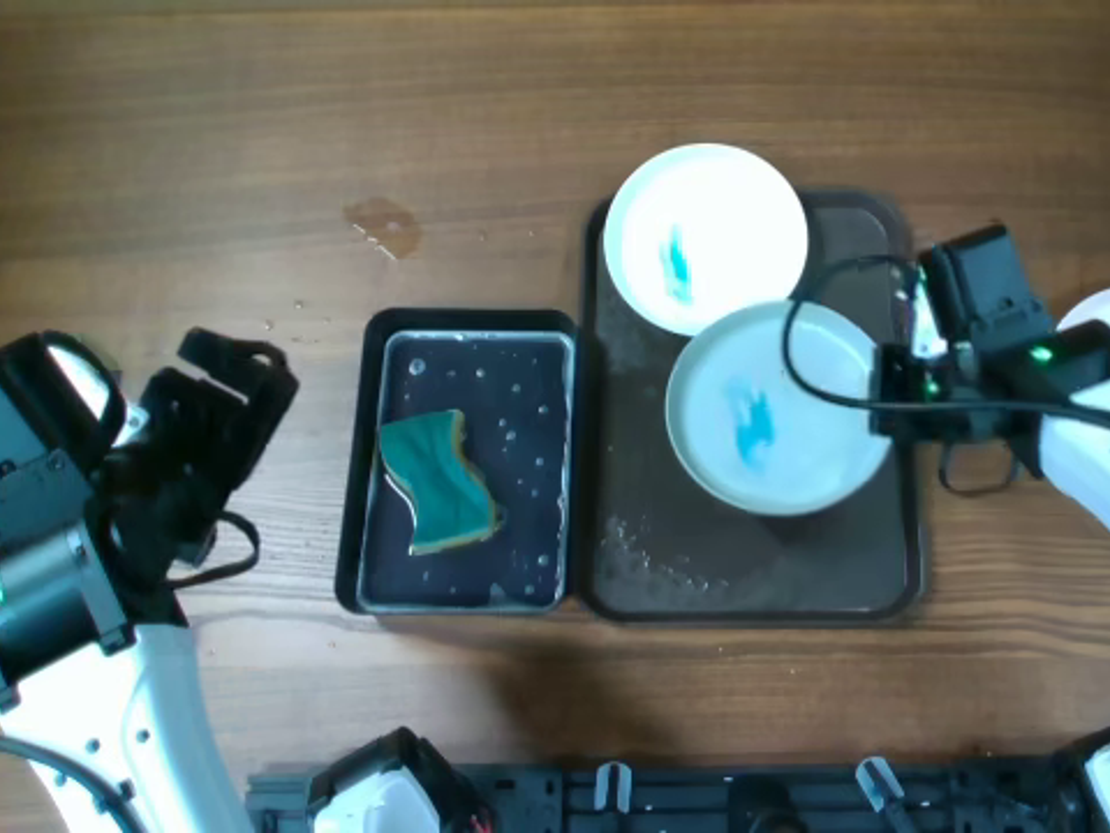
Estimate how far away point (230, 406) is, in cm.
58.7
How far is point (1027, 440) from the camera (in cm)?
58.4
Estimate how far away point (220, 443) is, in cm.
59.2
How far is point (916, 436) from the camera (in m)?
0.74
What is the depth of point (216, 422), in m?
0.59
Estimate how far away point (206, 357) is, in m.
0.60
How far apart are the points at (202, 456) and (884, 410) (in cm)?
43.3
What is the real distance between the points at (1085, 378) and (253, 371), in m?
0.46
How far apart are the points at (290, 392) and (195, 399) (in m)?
0.05
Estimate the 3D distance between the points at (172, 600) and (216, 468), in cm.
13.1
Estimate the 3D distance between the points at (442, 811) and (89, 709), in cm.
33.2
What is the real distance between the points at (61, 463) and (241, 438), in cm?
12.4
